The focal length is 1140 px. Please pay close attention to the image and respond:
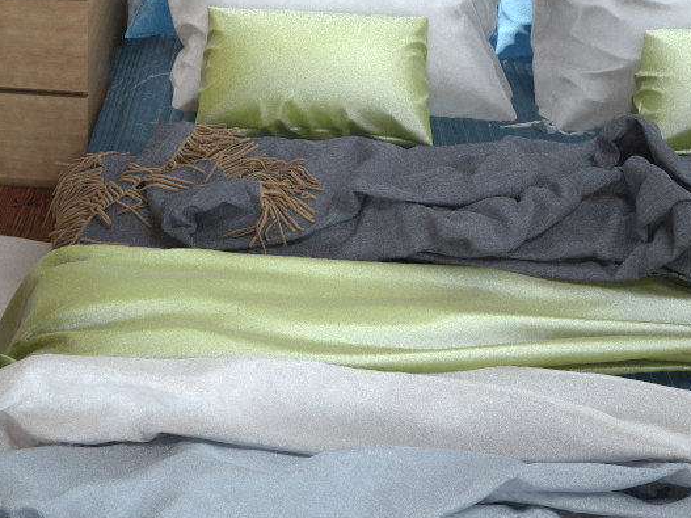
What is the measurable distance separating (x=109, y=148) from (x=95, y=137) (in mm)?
133

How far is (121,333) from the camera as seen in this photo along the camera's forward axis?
162 cm

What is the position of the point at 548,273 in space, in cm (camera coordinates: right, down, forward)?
(32, 2, 185)

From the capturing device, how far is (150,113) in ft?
7.67

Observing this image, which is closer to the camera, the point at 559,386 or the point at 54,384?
the point at 54,384

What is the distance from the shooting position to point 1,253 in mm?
2369

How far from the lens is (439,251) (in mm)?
1886

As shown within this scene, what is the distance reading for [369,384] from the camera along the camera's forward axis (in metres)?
1.63

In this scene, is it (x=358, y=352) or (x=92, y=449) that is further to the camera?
(x=358, y=352)

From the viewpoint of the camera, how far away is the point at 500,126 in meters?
2.41

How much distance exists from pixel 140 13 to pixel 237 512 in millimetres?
1503

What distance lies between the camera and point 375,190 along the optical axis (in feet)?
6.25

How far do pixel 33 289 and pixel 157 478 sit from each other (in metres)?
0.49

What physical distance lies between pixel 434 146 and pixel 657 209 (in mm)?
586

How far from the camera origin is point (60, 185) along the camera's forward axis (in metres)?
2.12

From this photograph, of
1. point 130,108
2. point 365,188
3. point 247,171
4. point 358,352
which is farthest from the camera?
point 130,108

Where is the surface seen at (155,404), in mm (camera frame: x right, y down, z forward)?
(-246, 183, 1551)

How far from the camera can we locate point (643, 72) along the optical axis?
238 centimetres

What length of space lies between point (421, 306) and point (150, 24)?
46.5 inches

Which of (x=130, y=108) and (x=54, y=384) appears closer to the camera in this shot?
(x=54, y=384)

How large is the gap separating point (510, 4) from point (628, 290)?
41.7 inches

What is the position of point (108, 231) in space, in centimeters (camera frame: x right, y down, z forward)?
(-40, -5, 198)

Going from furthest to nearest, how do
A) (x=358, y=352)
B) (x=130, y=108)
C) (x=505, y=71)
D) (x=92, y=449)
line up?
(x=505, y=71)
(x=130, y=108)
(x=358, y=352)
(x=92, y=449)
